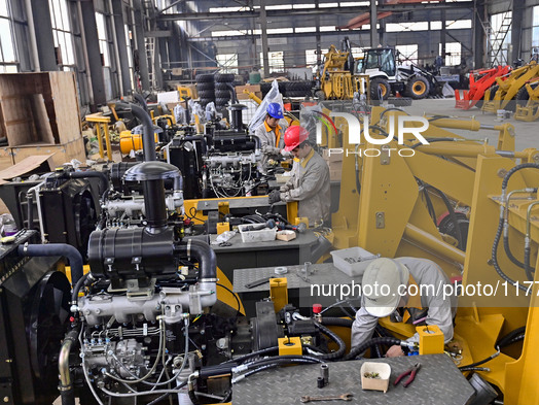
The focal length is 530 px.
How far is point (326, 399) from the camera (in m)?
2.34
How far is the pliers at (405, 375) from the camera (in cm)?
248.4
